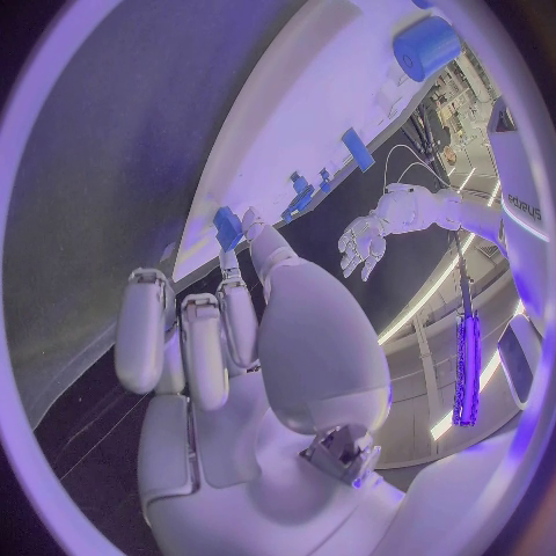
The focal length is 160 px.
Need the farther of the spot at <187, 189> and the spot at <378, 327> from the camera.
spot at <378, 327>
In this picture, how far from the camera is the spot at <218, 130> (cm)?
6.0
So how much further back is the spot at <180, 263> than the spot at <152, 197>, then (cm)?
8.7
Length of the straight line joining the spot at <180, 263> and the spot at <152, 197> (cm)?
9.7
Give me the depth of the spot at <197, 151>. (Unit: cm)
6.2
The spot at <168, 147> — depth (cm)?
4.8
